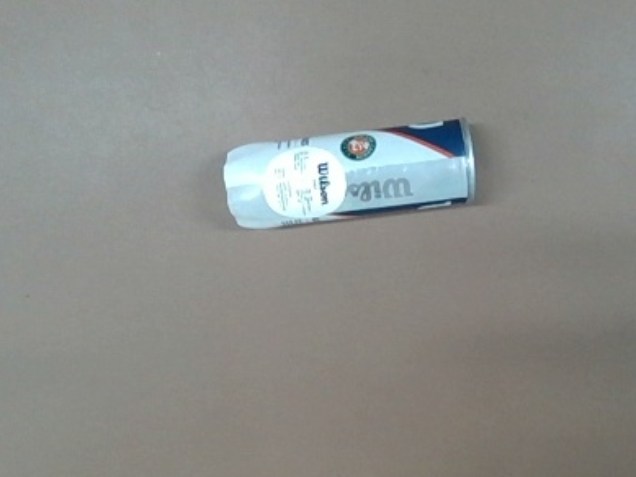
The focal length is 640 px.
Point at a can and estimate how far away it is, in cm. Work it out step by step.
Position in the image: (407, 167)
Opposite edges: (227, 189), (473, 160)
Apparent size = √((473 - 227)² + (189 - 160)²) = 248 px
Physical size ≈ 21.0 cm
Depth = focal length · physical size / apparent size = 640 · 21.0 / 248 = 54.2 cm
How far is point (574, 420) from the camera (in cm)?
65.1
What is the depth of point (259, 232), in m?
0.62
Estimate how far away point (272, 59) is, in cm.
58.1
